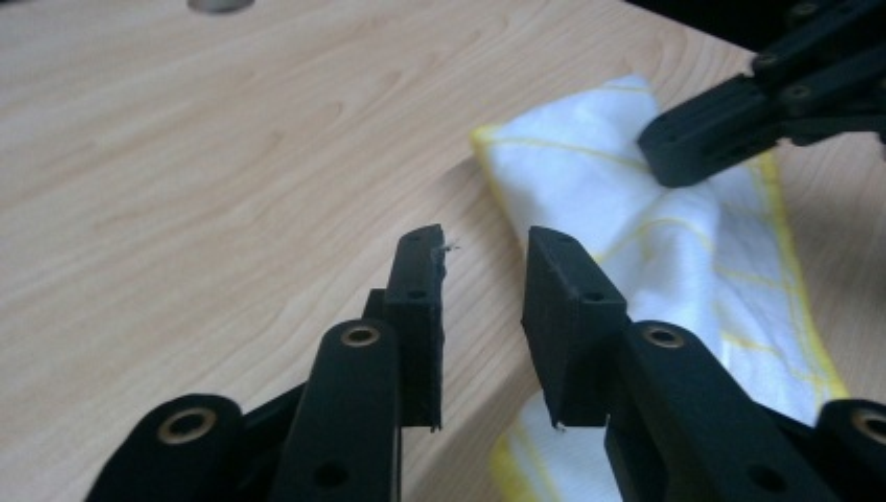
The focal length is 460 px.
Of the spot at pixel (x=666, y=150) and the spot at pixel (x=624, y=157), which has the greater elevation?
the spot at pixel (x=666, y=150)
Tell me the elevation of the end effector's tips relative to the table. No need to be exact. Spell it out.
seven centimetres
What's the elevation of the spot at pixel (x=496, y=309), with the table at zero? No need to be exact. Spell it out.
zero centimetres
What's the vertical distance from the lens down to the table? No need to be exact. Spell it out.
sixteen centimetres
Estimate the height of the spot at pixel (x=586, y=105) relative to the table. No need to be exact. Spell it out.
five centimetres
